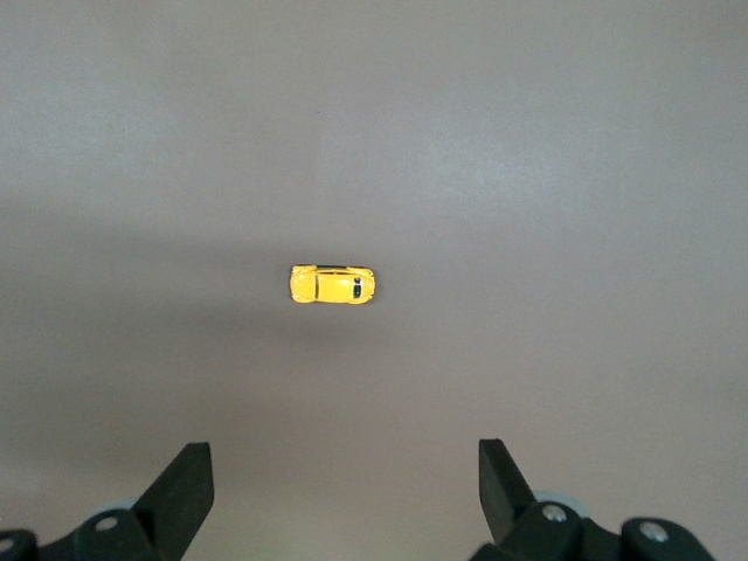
The yellow beetle car is roughly 4.4 cm across.
Judging by eye, the yellow beetle car is 54.1 cm from the camera.
The real-world length of the yellow beetle car comes to approximately 10.1 cm.
